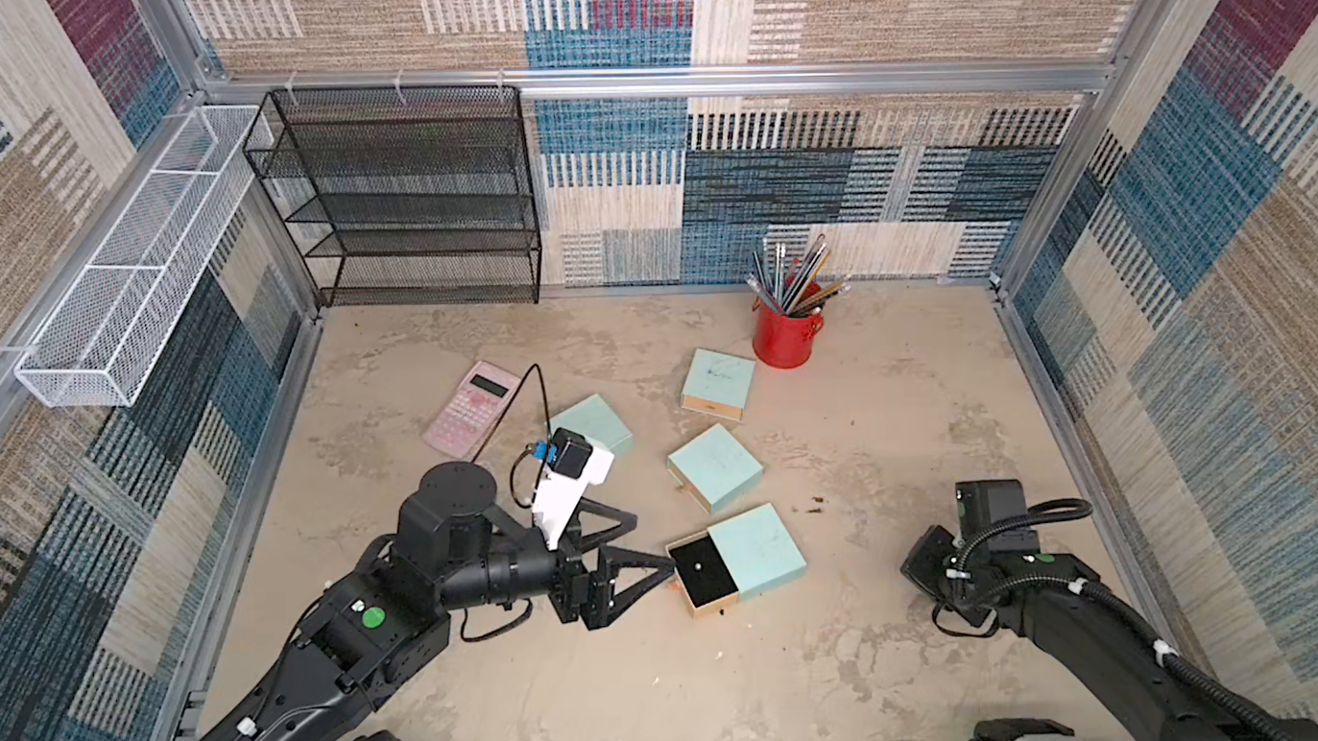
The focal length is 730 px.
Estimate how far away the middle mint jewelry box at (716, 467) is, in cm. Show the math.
Actual span ≈ 9.8 cm
Opposite edges: (696, 436), (735, 498)
Span in pixels = √((735 − 696)² + (498 − 436)²) = 73 px
Distance from the camera = focal length × actual span ÷ span in pixels = 730 × 9.8 ÷ 73 = 98.0 cm
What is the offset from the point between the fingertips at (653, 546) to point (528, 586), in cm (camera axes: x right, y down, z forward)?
-10.3, 1.5, -6.8
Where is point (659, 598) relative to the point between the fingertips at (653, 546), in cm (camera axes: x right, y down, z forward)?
1.5, 12.4, 23.7
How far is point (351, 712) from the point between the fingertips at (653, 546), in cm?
27.8
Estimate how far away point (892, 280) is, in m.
1.275
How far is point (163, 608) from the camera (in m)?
0.869
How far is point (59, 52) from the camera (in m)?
0.730
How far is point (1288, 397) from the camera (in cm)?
73.6
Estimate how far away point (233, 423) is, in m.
1.038
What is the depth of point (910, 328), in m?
1.177
